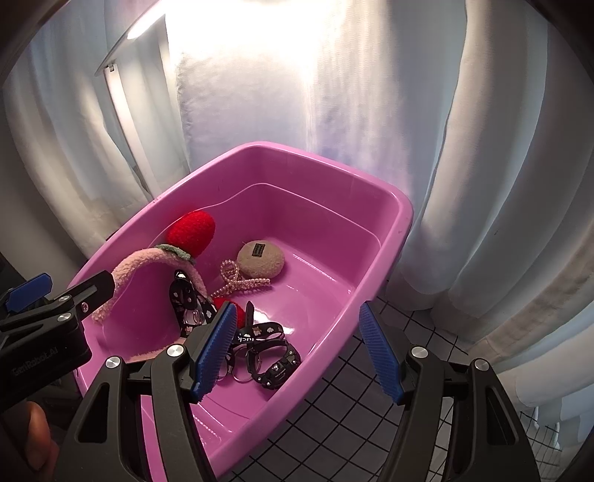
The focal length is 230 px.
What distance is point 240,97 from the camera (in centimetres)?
23.0

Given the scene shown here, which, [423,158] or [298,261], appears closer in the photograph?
[423,158]

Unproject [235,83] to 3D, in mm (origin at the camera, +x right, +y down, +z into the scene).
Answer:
(-75, -204, 212)

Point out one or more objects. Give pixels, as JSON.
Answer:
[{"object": "pink basin", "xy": [390, 222]}]

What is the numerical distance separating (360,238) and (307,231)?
0.082 metres

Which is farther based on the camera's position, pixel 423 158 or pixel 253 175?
pixel 253 175

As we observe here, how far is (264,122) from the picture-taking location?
0.269 metres

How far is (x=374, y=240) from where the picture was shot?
0.255 m

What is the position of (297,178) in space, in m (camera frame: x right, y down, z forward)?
(0.000, -0.091, 0.270)

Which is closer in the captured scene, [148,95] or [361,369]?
[361,369]

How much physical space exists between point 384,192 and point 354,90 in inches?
4.14

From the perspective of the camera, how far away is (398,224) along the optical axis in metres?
0.184

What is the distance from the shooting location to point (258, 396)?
0.828 ft

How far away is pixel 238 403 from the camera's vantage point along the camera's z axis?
24.5cm

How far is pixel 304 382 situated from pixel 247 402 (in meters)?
0.187

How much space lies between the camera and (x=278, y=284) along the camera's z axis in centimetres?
35.2

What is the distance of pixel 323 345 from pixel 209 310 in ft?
0.584

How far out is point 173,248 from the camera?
0.212 m
